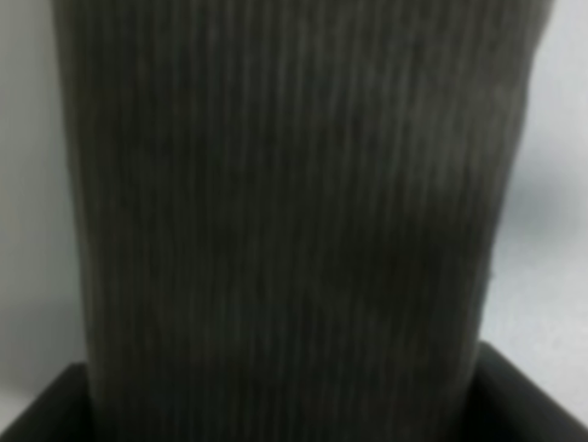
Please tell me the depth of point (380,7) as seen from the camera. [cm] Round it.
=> 8 cm from the camera.
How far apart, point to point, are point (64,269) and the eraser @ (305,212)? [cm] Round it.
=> Best guess: 4 cm.
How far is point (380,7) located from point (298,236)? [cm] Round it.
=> approx 3 cm
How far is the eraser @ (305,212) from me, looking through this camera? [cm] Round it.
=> Looks like 9 cm.
